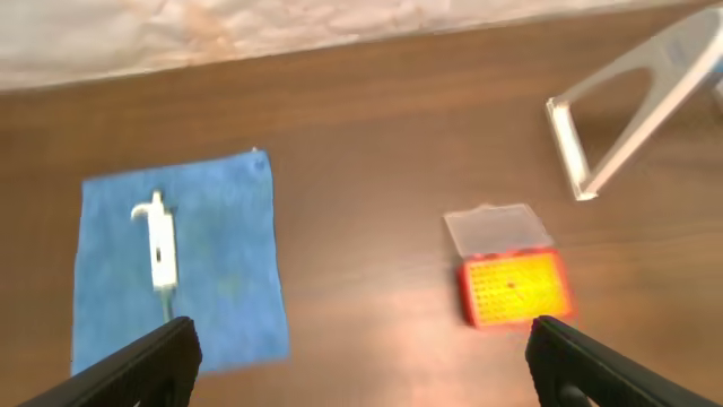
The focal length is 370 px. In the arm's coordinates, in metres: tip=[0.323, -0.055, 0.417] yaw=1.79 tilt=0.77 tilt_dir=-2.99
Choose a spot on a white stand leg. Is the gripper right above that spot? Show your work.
White stand leg: pixel (679, 54)
Spot straight below the gripper: (353, 323)
Gap right in the picture ≈ 0.307 m
Gap up in the picture ≈ 0.255 m
Picture right, in the arm's axes = (cos(yaw), sin(yaw)) = (cos(1.79), sin(1.79)) = (-0.217, 0.976)
Picture up, in the arm's axes = (-sin(yaw), cos(yaw)) = (-0.976, -0.217)
Move = gap right × picture right + gap up × picture up = 0.307 × (-0.217, 0.976) + 0.255 × (-0.976, -0.217) = (-0.315, 0.244) m
Target = tip + move = (0.323, -0.055) + (-0.315, 0.244) = (0.008, 0.189) m
Length of the move = √((-0.315)² + 0.244²) = 0.398 m
Lined up (within 0.02 m)? 0.398 ≥ 0.02, so no
